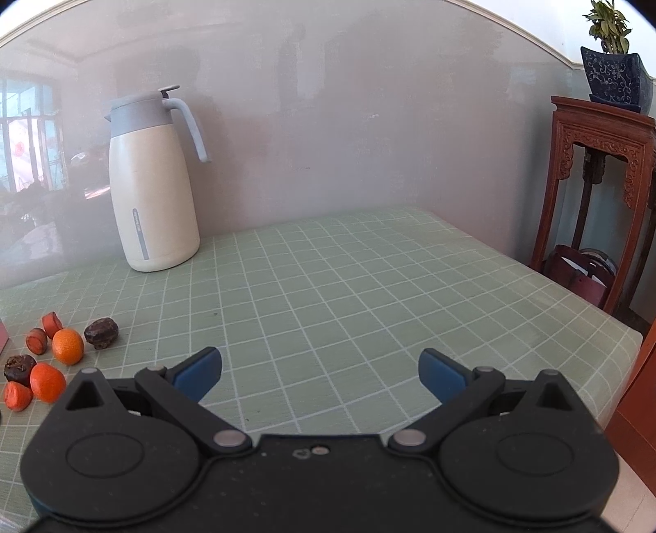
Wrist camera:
I wonder if point (248, 285) is further away from the camera than point (315, 238). (Y/N)
Answer:
N
Please identify which of point (581, 329) and point (101, 281) is nearest the camera.
Answer:
Point (581, 329)
Estimate, in the real 3D scene, the distance from point (326, 328) to point (315, 238).
Answer:
Approximately 22.6 centimeters
In this photo, does point (194, 343) lie less than 10 centimeters from the point the shot was taken from? (Y/N)
Answer:
N
Please estimate how far point (167, 198) lies from point (101, 281).
Answer:
Approximately 17.6 centimeters
